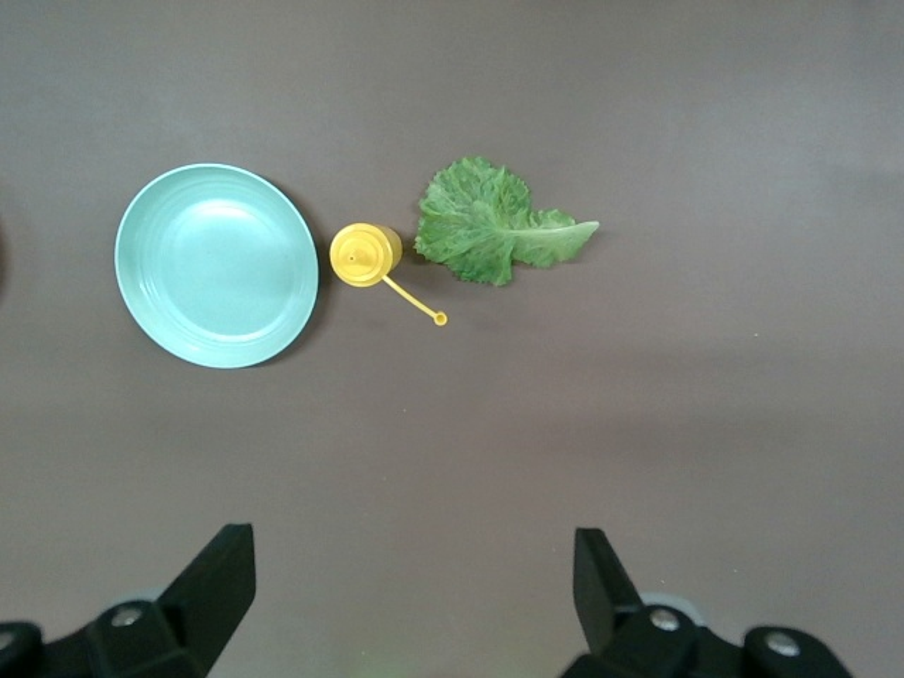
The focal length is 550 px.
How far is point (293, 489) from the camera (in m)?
0.608
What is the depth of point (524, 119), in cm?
52.7
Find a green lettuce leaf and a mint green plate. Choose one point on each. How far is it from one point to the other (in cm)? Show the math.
Green lettuce leaf: pixel (478, 226), depth ≈ 53.2 cm
Mint green plate: pixel (215, 247), depth ≈ 54.5 cm
Difference across the image ≈ 26.3 cm
Depth difference = 54.5 - 53.2 = 1.3 cm
Distance = √(difference across the image² + depth difference²) = √(26.3² + 1.3²) = 26.3 cm
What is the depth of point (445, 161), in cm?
53.5
